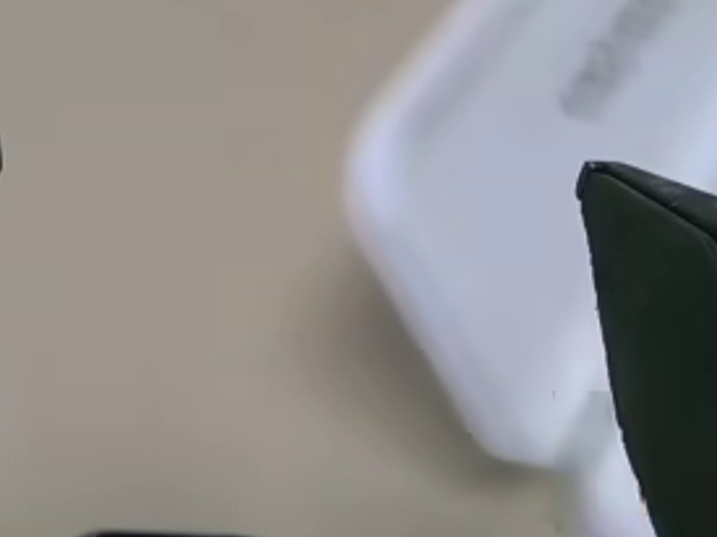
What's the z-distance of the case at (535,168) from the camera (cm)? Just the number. 21.7
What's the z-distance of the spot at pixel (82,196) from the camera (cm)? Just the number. 28.5
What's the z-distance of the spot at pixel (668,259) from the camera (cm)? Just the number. 10.8
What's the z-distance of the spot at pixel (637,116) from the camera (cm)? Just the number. 24.7
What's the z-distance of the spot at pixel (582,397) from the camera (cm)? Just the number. 23.3
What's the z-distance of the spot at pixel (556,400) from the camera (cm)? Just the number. 22.9
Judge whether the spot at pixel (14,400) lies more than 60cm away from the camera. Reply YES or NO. NO
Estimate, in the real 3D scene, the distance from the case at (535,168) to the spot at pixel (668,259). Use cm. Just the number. 11.1
